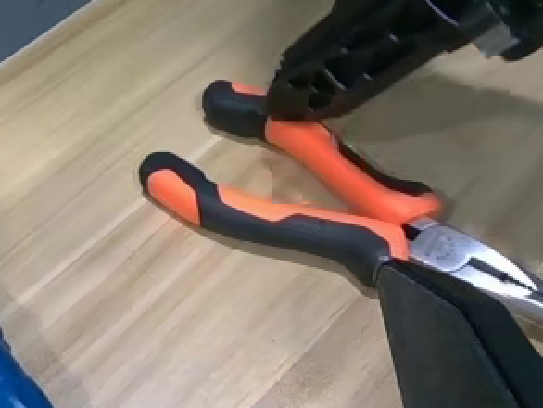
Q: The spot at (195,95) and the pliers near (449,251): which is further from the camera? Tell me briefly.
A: The spot at (195,95).
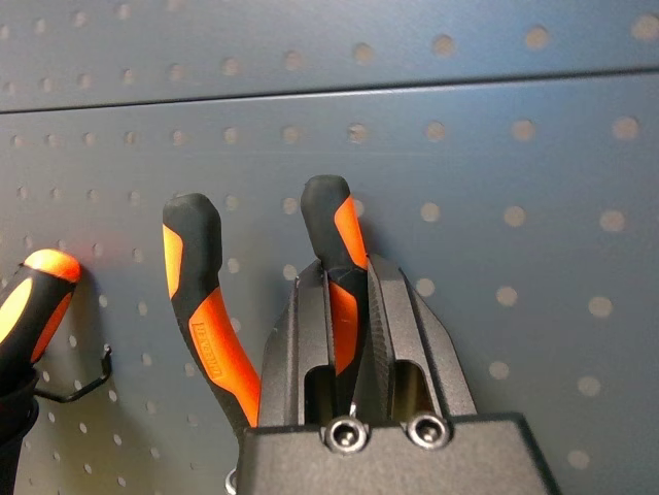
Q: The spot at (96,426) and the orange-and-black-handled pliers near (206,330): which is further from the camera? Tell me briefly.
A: The spot at (96,426).
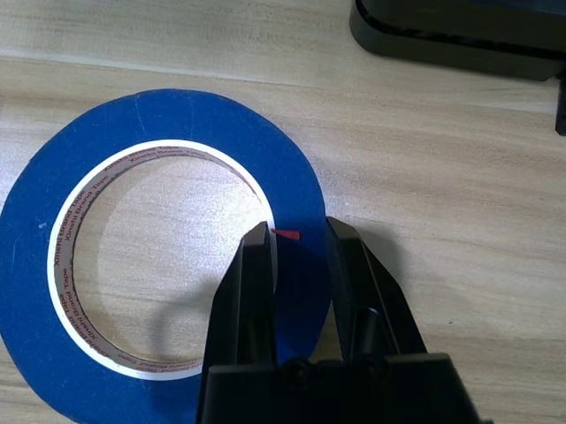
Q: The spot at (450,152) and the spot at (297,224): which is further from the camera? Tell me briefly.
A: The spot at (450,152).
